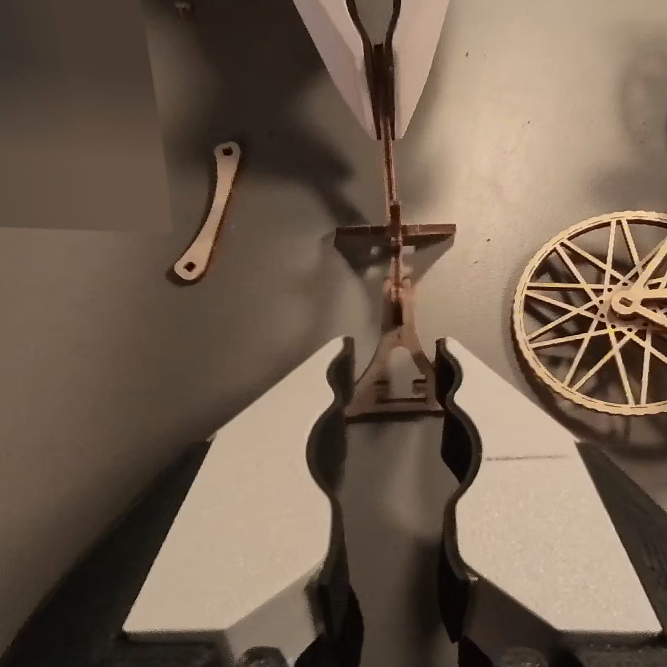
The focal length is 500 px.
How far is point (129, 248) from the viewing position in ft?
0.613

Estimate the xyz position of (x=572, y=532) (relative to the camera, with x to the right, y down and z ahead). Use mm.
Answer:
(36, 31, 69)

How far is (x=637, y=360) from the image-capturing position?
14.5 cm

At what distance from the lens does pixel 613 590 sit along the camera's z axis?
0.197ft

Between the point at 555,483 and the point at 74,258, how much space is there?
17.1cm

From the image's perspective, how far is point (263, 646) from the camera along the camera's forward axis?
0.209 ft

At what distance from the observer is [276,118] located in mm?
204

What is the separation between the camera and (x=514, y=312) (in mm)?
155

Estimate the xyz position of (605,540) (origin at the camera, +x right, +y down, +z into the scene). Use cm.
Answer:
(4.1, 3.1, 6.8)

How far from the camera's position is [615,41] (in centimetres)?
20.0

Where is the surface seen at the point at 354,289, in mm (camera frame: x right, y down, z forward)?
(9, -13, 170)

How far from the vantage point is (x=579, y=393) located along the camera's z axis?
0.449ft

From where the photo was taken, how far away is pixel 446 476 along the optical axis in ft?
0.459
